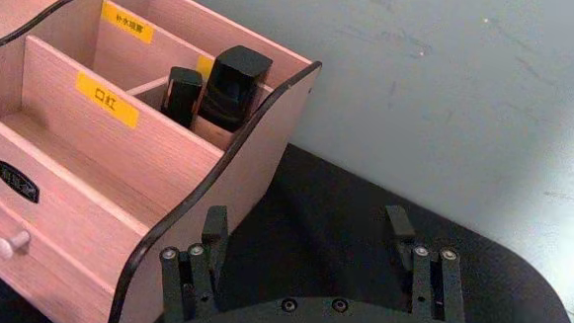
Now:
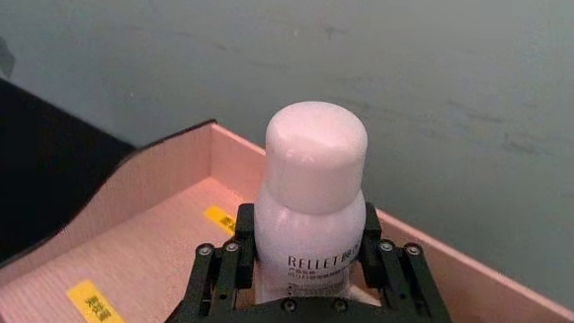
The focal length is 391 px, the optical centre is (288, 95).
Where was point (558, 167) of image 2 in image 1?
[335, 9]
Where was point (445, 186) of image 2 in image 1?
[261, 25]
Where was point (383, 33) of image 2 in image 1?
out of view
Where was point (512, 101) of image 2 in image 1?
out of view
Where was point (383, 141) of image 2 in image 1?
out of view
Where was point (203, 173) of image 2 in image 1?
out of view
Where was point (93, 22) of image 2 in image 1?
out of view
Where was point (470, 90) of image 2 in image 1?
out of view
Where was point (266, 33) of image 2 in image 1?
out of view
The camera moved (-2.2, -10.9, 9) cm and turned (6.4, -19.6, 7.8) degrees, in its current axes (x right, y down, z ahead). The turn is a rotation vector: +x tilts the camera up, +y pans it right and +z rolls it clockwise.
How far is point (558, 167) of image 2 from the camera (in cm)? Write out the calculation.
In image 1: (335, 9)
Lens distortion: small
Without the rotation = (335, 9) rotated by (-6.4, 19.6, -7.8) degrees = (469, 32)
Disparity in y = 32 - 167 = -135 px
Pixels from centre = 32 - 95 = -63 px
Depth = (focal length * move down - pixels from centre * move ahead) / disparity = (391 * (-10.9) - (-63) * 9) / (-135) = (-4261.9 - (-567)) / (-135) = -3694.9 / (-135) = 27.4 cm
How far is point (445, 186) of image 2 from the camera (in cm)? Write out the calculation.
In image 1: (261, 25)
Lens distortion: small
Without the rotation = (261, 25) rotated by (-6.4, 19.6, -7.8) degrees = (390, 63)
Disparity in y = 63 - 186 = -123 px
Pixels from centre = 63 - 95 = -32 px
Depth = (focal length * move down - pixels from centre * move ahead) / disparity = (391 * (-10.9) - (-32) * 9) / (-123) = (-4261.9 - (-288)) / (-123) = -3973.9 / (-123) = 32.3 cm
